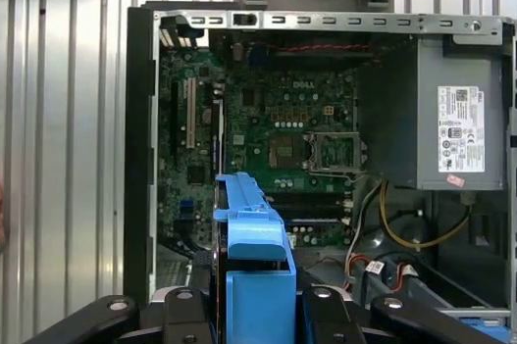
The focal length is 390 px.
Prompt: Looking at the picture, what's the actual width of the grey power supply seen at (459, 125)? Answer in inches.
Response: roughly 6.1 in

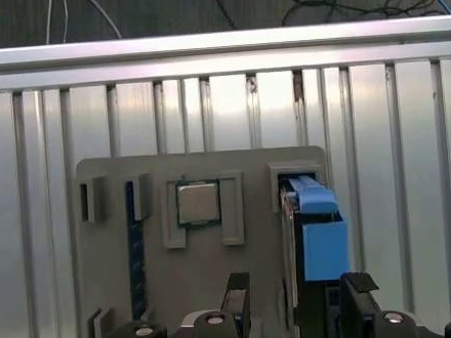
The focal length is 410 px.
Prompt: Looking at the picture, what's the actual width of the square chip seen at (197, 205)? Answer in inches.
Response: roughly 1.3 in

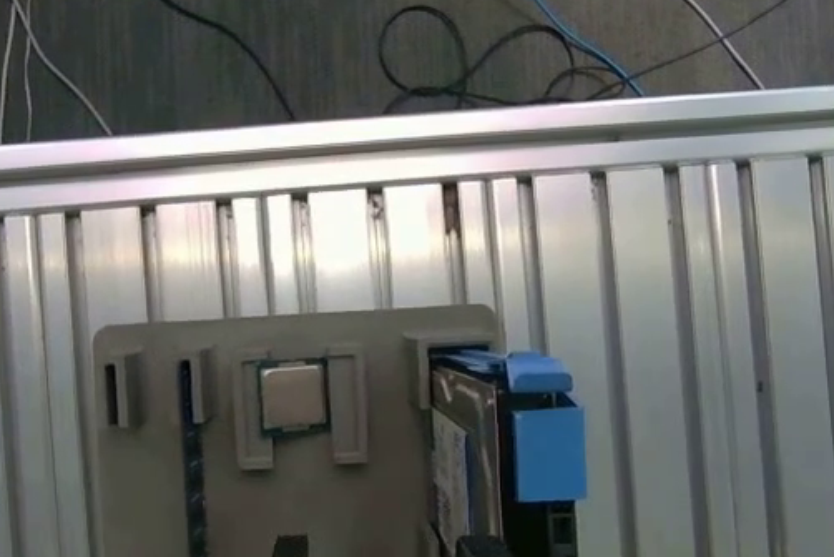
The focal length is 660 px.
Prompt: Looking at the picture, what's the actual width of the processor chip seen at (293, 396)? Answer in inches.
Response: roughly 1.2 in

